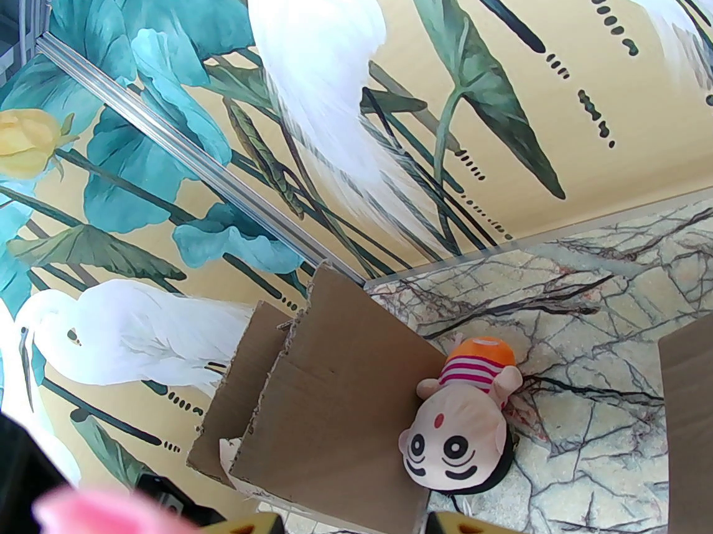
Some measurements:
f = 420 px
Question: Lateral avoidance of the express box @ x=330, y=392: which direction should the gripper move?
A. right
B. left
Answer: A.

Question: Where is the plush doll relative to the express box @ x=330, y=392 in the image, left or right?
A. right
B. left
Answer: A.

